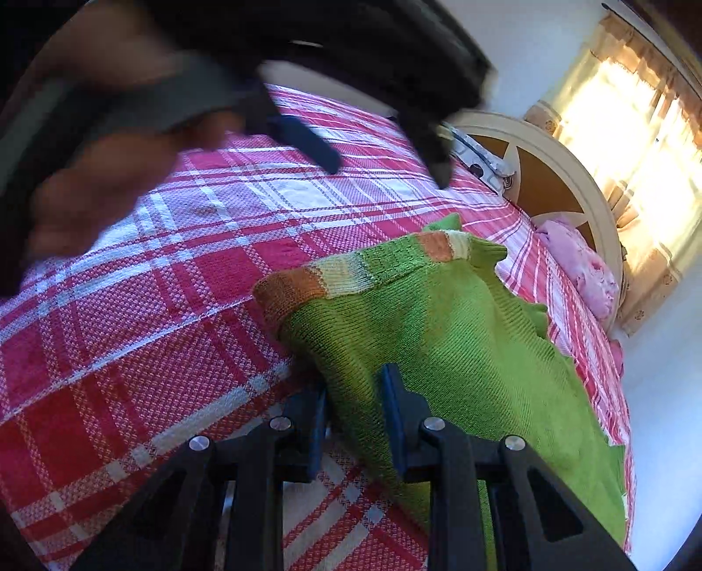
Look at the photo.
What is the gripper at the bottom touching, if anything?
It seems to be touching the edge of a green knitted cloth or garment, which lies between and around its jaws.
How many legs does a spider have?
A spider has eight legs.
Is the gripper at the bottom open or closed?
The gripper is open, with a gap between its two jaws.
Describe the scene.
A green knitted item with a striped edge lies on a bed with a red-and-white checked cover. A dark gripper reaches in from the bottom, and a blurry hand holding a similar dark device is at the upper left. Behind them are a curved headboard, pillows and a bright curtained window.
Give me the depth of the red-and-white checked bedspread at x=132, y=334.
About 8 cm from the camera.
